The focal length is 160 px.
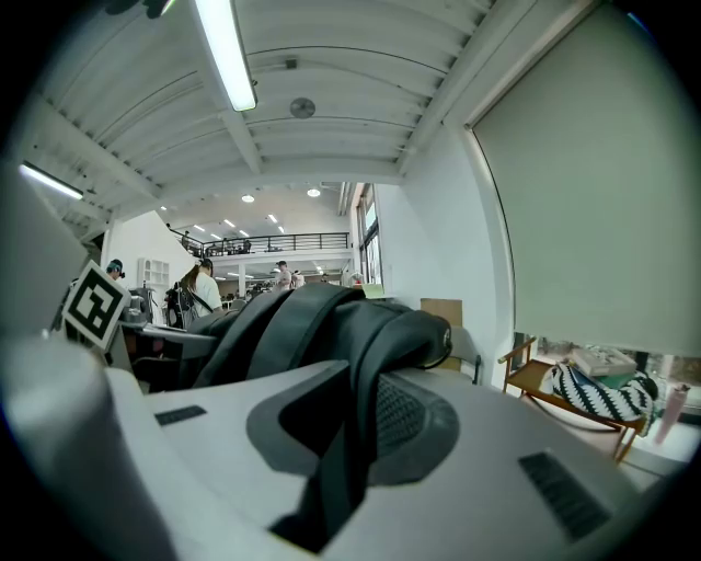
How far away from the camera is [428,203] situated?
1605 millimetres

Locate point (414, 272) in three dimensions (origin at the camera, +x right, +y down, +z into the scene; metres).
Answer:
(0.730, -0.098, 2.042)

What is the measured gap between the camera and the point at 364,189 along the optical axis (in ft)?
17.076

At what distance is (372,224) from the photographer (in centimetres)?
432.8

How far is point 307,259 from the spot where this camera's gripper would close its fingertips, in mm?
6439

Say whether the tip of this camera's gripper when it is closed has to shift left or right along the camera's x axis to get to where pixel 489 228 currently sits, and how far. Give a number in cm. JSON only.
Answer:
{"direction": "right", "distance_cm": 91.9}

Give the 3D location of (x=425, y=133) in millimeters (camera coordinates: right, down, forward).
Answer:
(696, -1499, 1286)

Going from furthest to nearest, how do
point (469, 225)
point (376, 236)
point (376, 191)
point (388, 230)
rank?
point (376, 236) > point (376, 191) > point (388, 230) > point (469, 225)

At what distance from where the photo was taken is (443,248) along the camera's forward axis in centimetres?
147.4

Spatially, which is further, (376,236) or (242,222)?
(242,222)

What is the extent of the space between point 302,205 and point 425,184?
568.6 centimetres

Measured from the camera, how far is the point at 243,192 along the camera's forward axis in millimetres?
5592

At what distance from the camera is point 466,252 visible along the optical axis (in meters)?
1.189

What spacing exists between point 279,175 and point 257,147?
17.20 inches

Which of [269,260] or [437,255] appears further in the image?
[269,260]

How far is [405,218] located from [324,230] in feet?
15.464

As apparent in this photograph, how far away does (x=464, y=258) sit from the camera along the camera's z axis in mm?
1209

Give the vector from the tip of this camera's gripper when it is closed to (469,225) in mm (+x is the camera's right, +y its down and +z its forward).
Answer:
(883, -482, 1010)

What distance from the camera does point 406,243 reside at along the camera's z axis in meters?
2.186

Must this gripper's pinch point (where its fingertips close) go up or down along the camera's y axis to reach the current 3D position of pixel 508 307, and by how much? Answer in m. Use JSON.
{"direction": "down", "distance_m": 0.143}

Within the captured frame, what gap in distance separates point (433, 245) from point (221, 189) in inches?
106.77

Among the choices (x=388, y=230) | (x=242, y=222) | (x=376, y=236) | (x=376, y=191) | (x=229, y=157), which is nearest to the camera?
(x=229, y=157)

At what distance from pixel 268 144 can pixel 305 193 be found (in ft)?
16.860

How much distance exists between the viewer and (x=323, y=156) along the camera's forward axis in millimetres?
1782

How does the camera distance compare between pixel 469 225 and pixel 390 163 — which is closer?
pixel 469 225

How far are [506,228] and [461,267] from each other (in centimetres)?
47.3

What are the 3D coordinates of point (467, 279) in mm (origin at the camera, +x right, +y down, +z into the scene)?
(890, 0, 1199)
